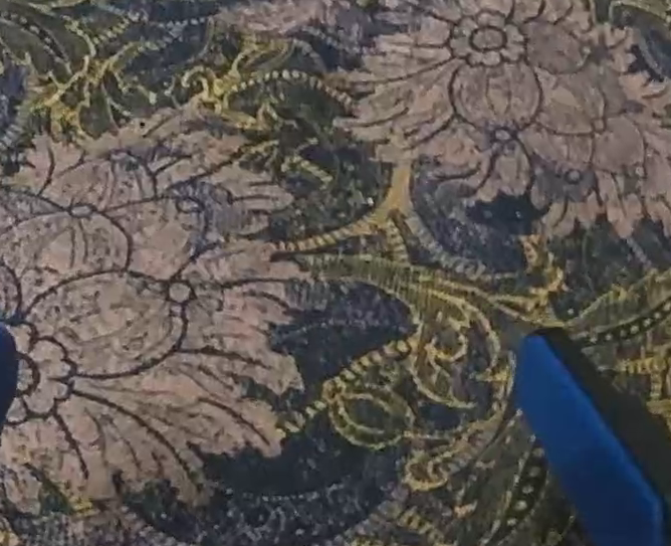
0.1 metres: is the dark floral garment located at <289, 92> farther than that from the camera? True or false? True
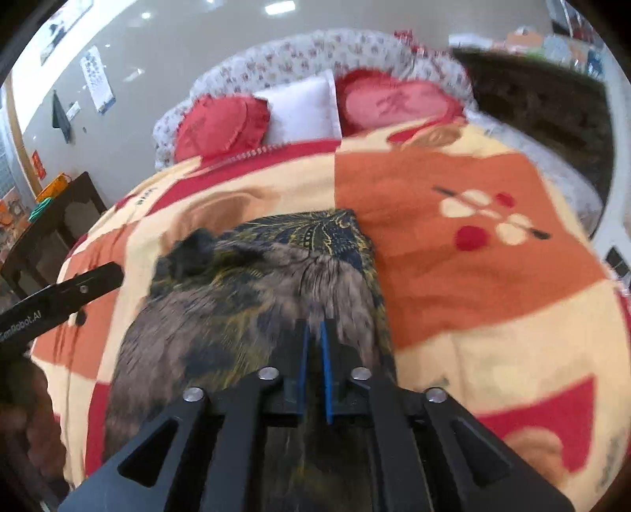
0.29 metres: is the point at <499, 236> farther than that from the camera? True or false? False
